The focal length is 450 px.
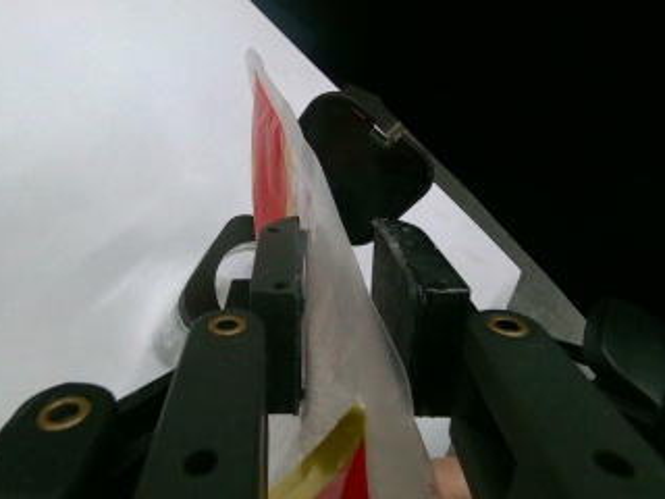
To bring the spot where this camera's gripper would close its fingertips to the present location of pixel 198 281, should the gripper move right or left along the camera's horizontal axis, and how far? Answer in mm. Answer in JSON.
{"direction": "left", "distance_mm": 66}

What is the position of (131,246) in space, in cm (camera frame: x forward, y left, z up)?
(28.9, 13.3, 0.2)

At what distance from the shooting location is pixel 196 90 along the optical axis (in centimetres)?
36.9

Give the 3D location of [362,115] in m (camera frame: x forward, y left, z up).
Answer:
(0.212, -0.014, 0.062)

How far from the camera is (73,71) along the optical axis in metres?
0.318

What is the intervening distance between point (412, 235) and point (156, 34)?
364 millimetres

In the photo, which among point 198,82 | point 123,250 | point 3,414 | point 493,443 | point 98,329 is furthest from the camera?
point 198,82

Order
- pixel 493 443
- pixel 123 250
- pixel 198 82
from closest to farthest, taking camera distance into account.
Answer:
pixel 493 443, pixel 123 250, pixel 198 82

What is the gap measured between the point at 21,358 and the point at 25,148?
0.451 feet

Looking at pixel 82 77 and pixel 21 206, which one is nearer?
pixel 21 206

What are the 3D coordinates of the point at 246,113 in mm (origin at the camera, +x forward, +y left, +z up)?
(386, 75, 118)

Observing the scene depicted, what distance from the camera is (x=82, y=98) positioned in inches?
12.28

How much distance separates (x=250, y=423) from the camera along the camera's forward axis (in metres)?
0.054

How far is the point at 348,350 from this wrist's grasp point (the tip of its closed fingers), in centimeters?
3.4

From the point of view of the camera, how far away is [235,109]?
15.03 inches

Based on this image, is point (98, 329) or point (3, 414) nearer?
point (3, 414)

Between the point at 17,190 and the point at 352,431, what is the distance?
28.3 centimetres

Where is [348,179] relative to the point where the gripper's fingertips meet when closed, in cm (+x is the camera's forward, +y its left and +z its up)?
(12.0, -0.8, 3.7)

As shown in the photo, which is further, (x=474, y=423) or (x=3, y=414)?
(x=3, y=414)

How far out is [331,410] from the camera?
3.09 inches

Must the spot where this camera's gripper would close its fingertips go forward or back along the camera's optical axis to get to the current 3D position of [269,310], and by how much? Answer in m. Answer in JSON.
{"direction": "back", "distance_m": 0.034}

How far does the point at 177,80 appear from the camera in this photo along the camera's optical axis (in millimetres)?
363

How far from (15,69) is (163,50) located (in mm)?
115

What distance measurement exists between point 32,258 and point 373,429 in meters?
0.259

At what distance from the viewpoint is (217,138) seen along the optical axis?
0.359 metres

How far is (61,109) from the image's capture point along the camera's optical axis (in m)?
0.301

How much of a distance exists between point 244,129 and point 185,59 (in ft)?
0.264
